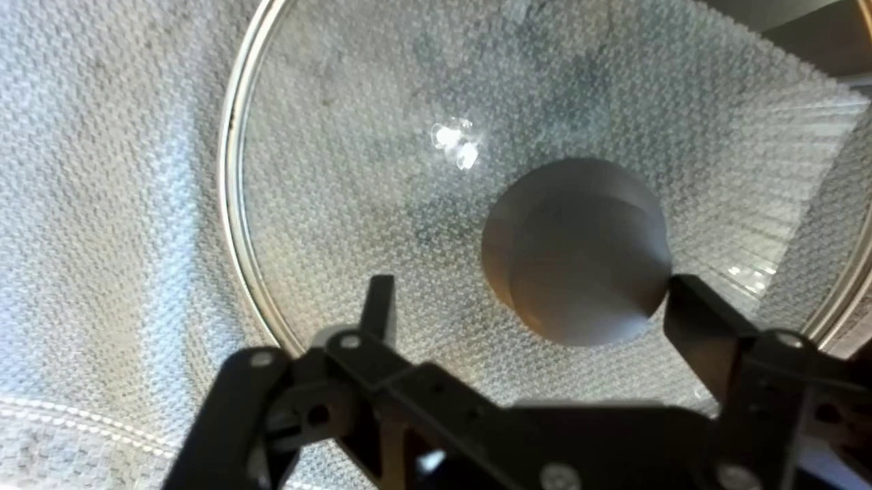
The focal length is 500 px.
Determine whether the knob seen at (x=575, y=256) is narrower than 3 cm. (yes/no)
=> No
